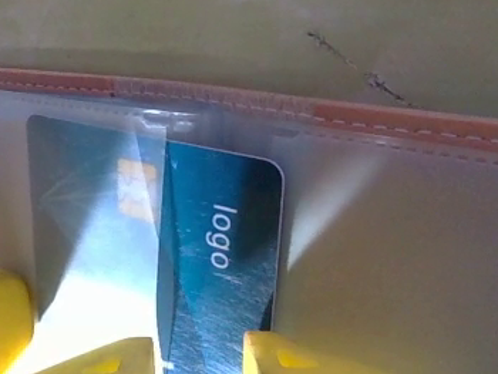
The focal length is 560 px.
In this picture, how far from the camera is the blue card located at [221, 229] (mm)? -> about 100 mm
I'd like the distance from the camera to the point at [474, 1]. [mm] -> about 78 mm
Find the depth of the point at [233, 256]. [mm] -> about 101 mm
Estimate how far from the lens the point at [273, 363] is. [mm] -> about 81 mm
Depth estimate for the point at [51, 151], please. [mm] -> about 111 mm
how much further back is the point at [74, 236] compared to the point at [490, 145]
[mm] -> about 34 mm
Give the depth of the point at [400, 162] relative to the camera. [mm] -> about 86 mm
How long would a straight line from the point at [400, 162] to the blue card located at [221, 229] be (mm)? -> about 33 mm
